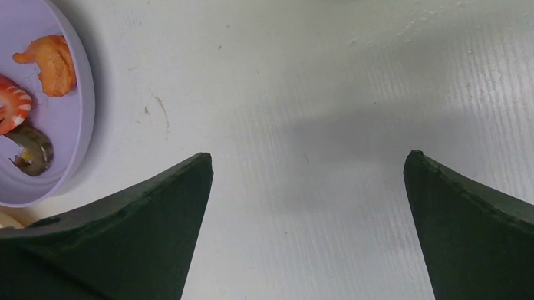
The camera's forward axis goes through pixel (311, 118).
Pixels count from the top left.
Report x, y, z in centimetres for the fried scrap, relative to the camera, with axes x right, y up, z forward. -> (-21.4, 5.4, 26.5)
